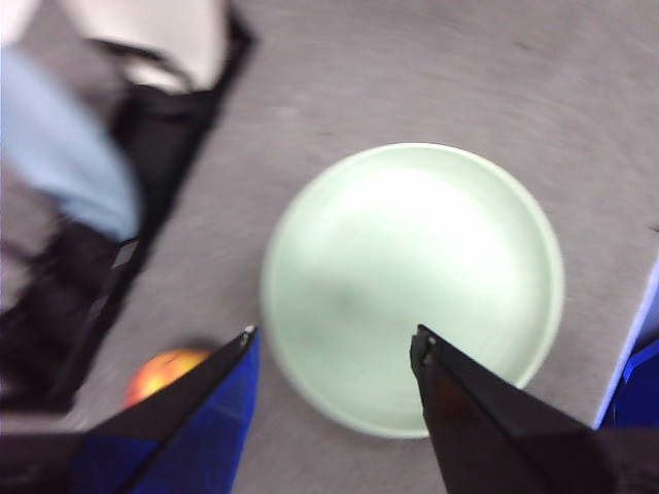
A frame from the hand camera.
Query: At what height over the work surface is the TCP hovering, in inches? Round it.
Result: around 8 in
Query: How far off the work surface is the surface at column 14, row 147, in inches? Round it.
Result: around 3 in
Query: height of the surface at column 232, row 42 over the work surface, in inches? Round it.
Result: around 1 in
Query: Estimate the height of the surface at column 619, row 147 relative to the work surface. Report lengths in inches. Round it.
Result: around 0 in
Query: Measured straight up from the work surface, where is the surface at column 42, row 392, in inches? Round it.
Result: around 1 in
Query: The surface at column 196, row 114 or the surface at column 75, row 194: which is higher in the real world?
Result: the surface at column 75, row 194
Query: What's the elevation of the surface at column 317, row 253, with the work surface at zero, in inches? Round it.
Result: around 0 in
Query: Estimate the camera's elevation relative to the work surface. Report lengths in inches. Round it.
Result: around 13 in
